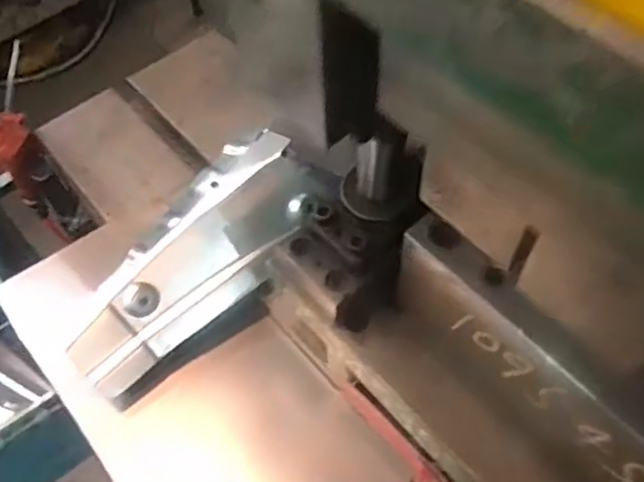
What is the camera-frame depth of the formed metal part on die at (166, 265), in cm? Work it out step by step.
Opposite edges: (289, 137), (83, 376)
Actual span parallel to the image plane: about 30.6 cm
Apparent span = sqrt((289 - 83)^2 + (376 - 137)^2) = 316 px
Focal length: about 620 px
Depth = focal length * actual span / apparent span = 620 * 30.6 / 316 = 60.0 cm
